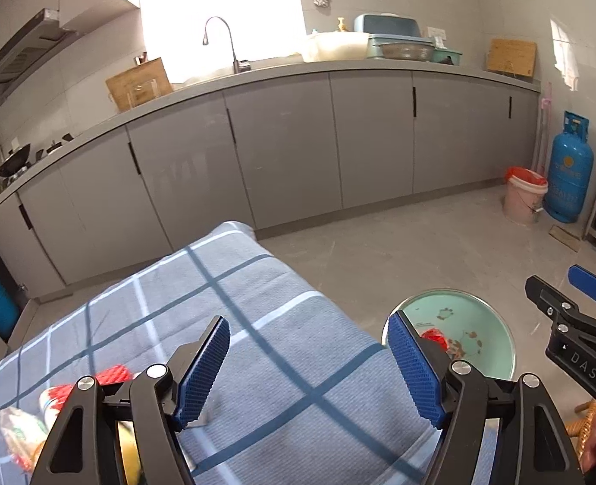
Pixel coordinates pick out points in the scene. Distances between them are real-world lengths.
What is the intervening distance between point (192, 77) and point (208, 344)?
5.314 feet

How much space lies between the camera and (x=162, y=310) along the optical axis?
1.034ft

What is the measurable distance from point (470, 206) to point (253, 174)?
3.918 ft

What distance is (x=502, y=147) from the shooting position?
1268mm

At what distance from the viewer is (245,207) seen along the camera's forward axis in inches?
46.14

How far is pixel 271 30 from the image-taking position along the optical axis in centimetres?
118.3

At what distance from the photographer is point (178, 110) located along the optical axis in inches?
34.47

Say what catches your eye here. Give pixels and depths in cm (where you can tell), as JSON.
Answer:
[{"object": "blue checked tablecloth", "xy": [266, 311], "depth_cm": 29.6}, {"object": "red wrapper", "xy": [111, 373], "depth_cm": 19.9}, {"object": "bin", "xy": [473, 324], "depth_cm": 37.7}, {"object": "crumpled plastic bag", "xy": [20, 432]}]

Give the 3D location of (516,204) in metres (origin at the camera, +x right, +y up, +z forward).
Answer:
(1.155, 0.213, 1.055)

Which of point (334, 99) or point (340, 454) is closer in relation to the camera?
point (340, 454)

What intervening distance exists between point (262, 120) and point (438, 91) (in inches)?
33.87

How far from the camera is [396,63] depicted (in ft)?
3.005

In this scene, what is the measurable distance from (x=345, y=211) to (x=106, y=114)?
5.098 feet

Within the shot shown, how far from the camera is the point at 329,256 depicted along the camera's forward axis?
113.9 cm

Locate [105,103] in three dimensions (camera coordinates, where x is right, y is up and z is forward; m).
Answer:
(-1.176, 0.854, 1.143)

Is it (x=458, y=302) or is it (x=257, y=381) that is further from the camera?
(x=458, y=302)

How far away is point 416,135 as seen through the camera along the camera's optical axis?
1138mm

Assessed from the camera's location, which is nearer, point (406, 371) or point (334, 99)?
point (406, 371)
